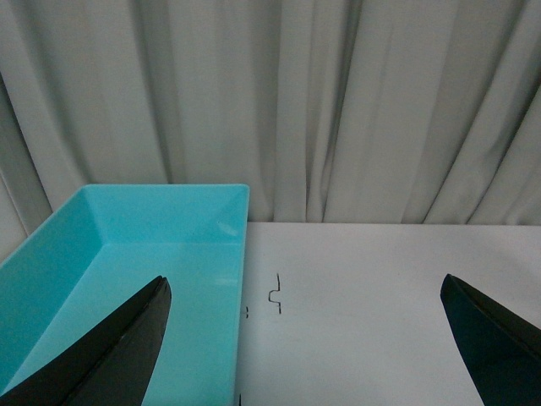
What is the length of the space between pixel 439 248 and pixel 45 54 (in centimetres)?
62.1

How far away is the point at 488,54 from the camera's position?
433mm

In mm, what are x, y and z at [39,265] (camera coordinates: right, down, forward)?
(-266, 66, 386)

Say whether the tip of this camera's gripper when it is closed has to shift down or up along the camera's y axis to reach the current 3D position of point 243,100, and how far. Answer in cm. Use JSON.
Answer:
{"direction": "up", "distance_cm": 16.9}

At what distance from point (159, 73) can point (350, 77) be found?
25.5 cm

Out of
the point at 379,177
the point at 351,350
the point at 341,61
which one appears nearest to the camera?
the point at 351,350

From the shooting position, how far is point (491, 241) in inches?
21.43

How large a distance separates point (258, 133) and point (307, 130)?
2.82 inches

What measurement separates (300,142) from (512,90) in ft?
0.938

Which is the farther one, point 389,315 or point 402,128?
point 402,128

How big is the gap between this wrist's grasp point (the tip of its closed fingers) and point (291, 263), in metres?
0.394

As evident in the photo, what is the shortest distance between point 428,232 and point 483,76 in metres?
0.248

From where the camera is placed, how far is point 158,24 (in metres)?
0.421

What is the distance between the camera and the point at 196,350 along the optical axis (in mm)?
363

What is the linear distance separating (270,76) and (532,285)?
0.457m

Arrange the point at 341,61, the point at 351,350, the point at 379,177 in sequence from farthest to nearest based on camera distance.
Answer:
the point at 379,177, the point at 341,61, the point at 351,350

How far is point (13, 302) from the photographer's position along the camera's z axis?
1.127 feet

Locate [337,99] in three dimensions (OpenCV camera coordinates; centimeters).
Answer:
(9.4, -15.0, 46.7)

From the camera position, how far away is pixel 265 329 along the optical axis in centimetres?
39.1

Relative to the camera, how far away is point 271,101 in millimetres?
470

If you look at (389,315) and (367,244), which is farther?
(367,244)

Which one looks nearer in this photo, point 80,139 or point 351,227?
point 80,139

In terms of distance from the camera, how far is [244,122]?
1.573 feet

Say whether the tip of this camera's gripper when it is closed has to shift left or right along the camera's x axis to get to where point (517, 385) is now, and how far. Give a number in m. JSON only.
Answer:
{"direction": "right", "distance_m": 0.046}

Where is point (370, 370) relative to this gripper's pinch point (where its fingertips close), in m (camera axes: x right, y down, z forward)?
(0.096, 0.148, 0.247)

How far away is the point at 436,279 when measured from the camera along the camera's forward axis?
1.531 feet

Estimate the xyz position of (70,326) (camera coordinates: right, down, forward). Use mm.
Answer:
(-231, 138, 388)
